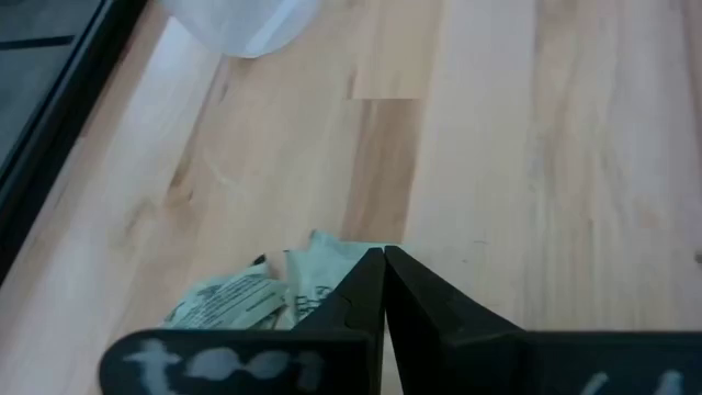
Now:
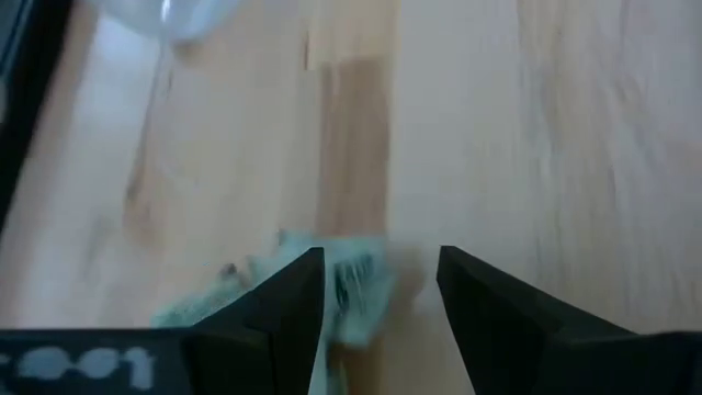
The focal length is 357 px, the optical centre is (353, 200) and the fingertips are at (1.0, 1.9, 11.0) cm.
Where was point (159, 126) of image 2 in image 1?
[209, 126]
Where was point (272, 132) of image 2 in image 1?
[312, 146]
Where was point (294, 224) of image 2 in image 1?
[322, 226]
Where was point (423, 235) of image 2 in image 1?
[434, 248]
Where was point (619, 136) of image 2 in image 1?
[600, 195]
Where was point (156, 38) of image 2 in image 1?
[218, 52]
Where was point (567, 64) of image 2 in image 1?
[567, 132]
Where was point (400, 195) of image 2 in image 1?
[418, 213]
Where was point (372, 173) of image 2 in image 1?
[396, 193]
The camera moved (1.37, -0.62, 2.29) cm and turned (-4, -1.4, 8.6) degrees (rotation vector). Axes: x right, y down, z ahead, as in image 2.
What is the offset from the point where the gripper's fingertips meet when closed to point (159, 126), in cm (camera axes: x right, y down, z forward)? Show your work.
In image 1: (209, 126)
Lens distortion: small
Without the rotation = (209, 126) rotated by (4, 1.4, -8.6) degrees = (206, 123)
Parallax in x = 206 − 159 = 47 px
Pixels from centre = 206 − 353 = -147 px
Depth = (focal length × move right − pixels from centre × move ahead) / parallax = (357 × 1.37 − (-147) × 2.29) / 47 = (489.09 − (-336.63)) / 47 = 825.72 / 47 = 17.6 cm
Right of the camera = (x − centre x) × depth / focal length = (159 − 353) × 17.6 / 357 = -9.6 cm
Down from the camera = (y − centre y) × depth / focal length = (126 − 200) × 17.6 / 357 = -3.6 cm
From the fingertips = (right, down, depth) − fingertips = (-9.6, -3.6, 17.6) − (1.0, 1.9, 11.0) = (-10.6, -5.5, 6.6) cm
Between the fingers? no
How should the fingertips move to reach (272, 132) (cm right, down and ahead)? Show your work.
In image 1: (312, 146)
Lens distortion: small
Without the rotation = (312, 146) rotated by (4, 1.4, -8.6) degrees = (311, 127)
Parallax in x = 311 − 272 = 39 px
Pixels from centre = 311 − 353 = -42 px
Depth = (focal length × move right − pixels from centre × move ahead) / parallax = (357 × 1.37 − (-42) × 2.29) / 39 = (489.09 − (-96.18)) / 39 = 585.27 / 39 = 15.0 cm
Right of the camera = (x − centre x) × depth / focal length = (272 − 353) × 15.0 / 357 = -3.4 cm
Down from the camera = (y − centre y) × depth / focal length = (132 − 200) × 15.0 / 357 = -2.9 cm
From the fingertips = (right, down, depth) − fingertips = (-3.4, -2.9, 15.0) − (1.0, 1.9, 11.0) = (-4.4, -4.8, 4.0) cm
Between the fingers? no
